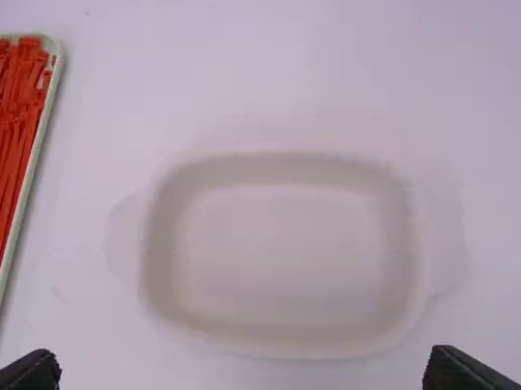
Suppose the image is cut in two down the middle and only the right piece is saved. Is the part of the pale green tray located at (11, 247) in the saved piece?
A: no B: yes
A
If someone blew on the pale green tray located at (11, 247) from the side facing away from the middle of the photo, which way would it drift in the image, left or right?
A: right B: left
A
